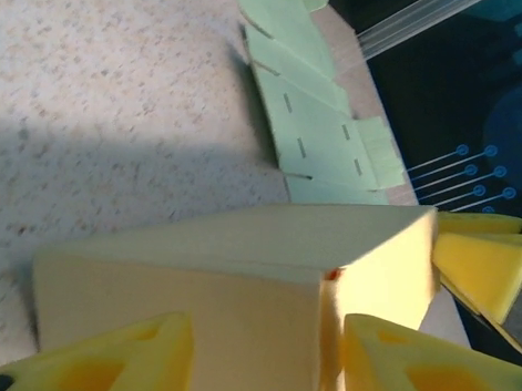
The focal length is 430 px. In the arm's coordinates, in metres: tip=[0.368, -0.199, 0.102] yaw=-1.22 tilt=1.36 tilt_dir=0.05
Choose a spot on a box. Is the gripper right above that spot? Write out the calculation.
Box: pixel (237, 288)
Going straight down, the gripper lands at: (266, 336)
Offset right in the picture ≈ -0.006 m
Offset up in the picture ≈ 0.011 m
Picture right, in the arm's axes = (cos(yaw), sin(yaw)) = (cos(-1.22), sin(-1.22)) = (0.344, -0.939)
Picture up, in the arm's axes = (-sin(yaw), cos(yaw)) = (0.939, 0.344)
Move = offset right × picture right + offset up × picture up = -0.006 × (0.344, -0.939) + 0.011 × (0.939, 0.344) = (0.008, 0.009) m
New position = tip + move = (0.368, -0.199) + (0.008, 0.009) = (0.376, -0.190) m
Length of the move = √(0.008² + 0.009²) = 0.012 m
Lined up (within 0.02 m)? 0.012 < 0.02, so yes
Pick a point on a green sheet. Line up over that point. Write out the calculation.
Green sheet: pixel (315, 104)
Going straight down, the gripper lands at: (266, 336)
Offset right in the picture ≈ 0.188 m
Offset up in the picture ≈ 0.327 m
Picture right, in the arm's axes = (cos(yaw), sin(yaw)) = (cos(-1.22), sin(-1.22)) = (0.344, -0.939)
Picture up, in the arm's axes = (-sin(yaw), cos(yaw)) = (0.939, 0.344)
Move = offset right × picture right + offset up × picture up = 0.188 × (0.344, -0.939) + 0.327 × (0.939, 0.344) = (0.372, -0.064) m
New position = tip + move = (0.368, -0.199) + (0.372, -0.064) = (0.740, -0.263) m
Length of the move = √(0.372² + (-0.064)²) = 0.377 m
Already lined up (within 0.02 m)? 0.377 ≥ 0.02, so no
